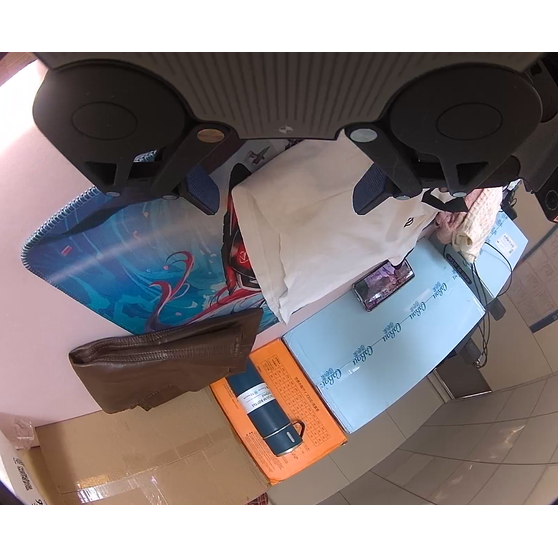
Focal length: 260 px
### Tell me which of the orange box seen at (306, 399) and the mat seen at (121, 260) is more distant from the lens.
orange box

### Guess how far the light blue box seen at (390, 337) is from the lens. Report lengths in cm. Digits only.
56.5

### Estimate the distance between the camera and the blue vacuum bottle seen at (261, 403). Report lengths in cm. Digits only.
44.9

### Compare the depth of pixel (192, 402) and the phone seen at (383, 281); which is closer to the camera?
pixel (192, 402)

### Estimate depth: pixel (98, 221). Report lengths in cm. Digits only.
12.1

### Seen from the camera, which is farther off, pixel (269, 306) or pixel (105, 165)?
pixel (269, 306)

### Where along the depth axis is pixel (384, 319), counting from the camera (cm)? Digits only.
58.3

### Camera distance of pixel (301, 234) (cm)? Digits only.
26.2

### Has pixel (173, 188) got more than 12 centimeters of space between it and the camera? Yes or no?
no

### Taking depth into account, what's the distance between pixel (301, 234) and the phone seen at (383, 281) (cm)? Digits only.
40.5

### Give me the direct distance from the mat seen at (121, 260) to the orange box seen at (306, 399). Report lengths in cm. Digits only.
49.5

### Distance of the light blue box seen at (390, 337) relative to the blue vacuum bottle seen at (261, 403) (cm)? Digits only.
32.7

